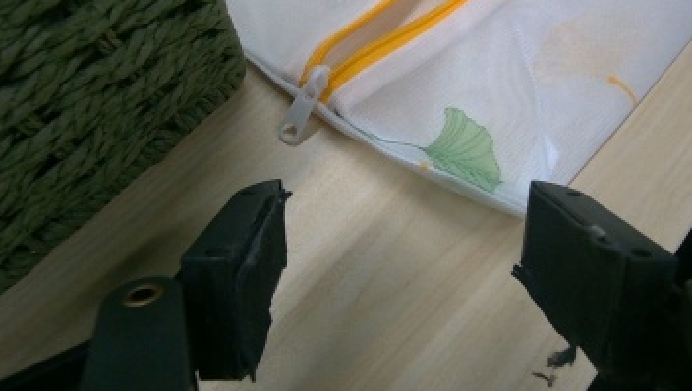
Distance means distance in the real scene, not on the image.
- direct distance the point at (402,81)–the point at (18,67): 0.110 meters.
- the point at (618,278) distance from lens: 0.067 meters.
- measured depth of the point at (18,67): 0.087 meters.
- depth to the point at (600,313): 0.071 meters.
